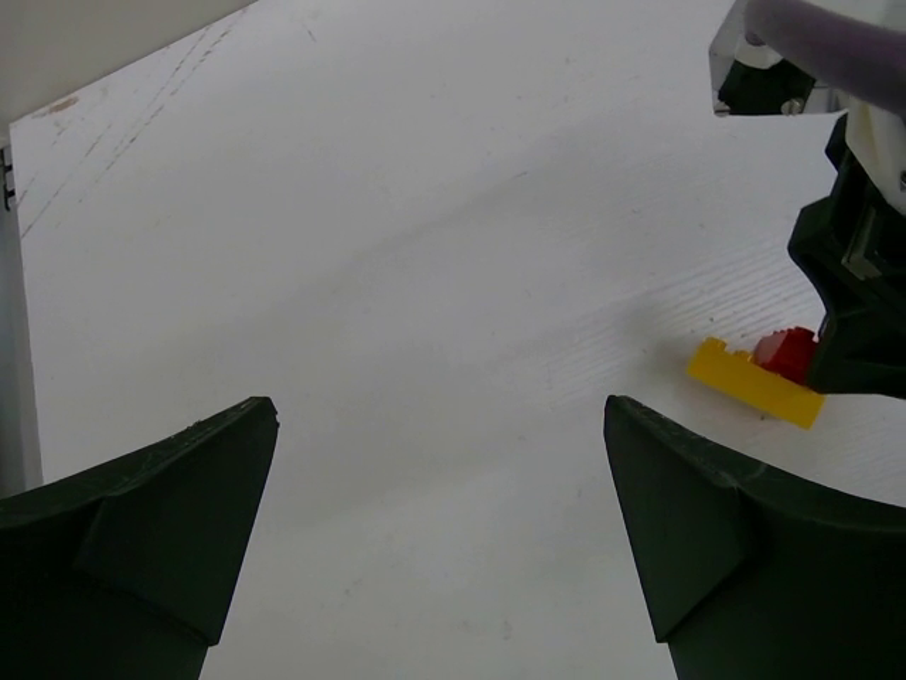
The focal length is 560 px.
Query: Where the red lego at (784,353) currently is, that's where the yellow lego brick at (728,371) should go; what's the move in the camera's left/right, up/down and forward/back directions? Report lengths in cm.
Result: Right by 1.9 centimeters, up by 1.0 centimeters, back by 2.0 centimeters.
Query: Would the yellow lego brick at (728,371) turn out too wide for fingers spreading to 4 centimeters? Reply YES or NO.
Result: NO.
